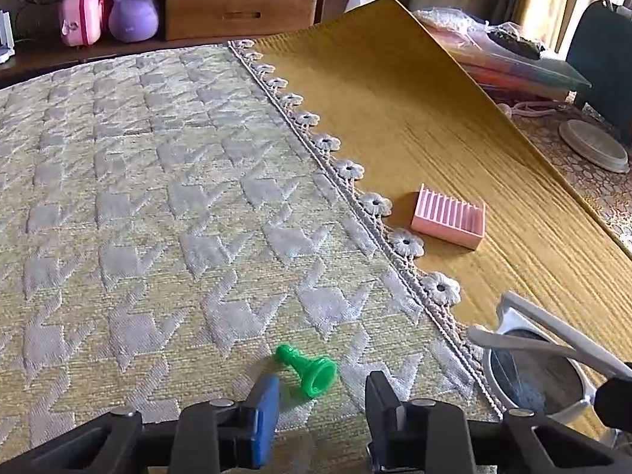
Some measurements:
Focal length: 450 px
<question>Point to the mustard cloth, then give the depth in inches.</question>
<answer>column 477, row 145, 13 inches</answer>
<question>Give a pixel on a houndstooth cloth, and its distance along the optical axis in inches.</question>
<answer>column 88, row 235, 9 inches</answer>
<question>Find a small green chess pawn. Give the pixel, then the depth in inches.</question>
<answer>column 308, row 370, 7 inches</answer>
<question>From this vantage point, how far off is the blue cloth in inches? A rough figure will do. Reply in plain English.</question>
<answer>I can't find the blue cloth in this picture.</answer>
